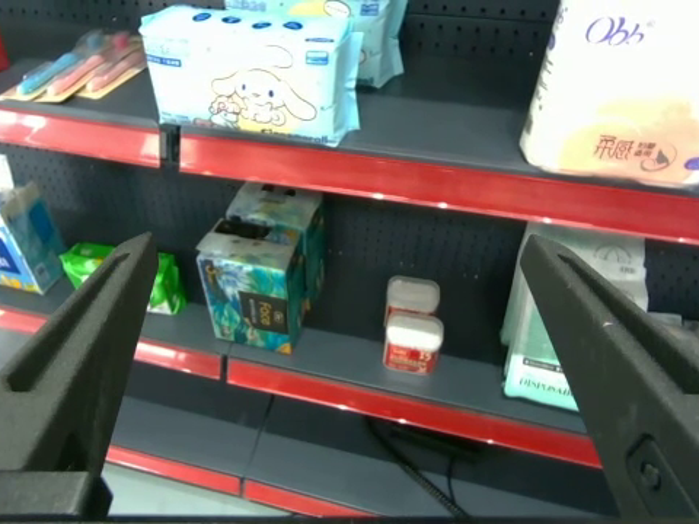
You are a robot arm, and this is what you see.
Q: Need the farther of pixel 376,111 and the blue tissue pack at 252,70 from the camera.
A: Pixel 376,111 is further away.
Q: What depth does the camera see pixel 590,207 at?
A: Close to 46.0 centimeters.
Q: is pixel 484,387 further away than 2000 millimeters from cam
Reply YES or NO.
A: NO
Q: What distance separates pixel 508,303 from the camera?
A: 79.7 centimeters.
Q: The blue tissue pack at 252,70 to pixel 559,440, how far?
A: Roughly 64.4 centimeters in a straight line.
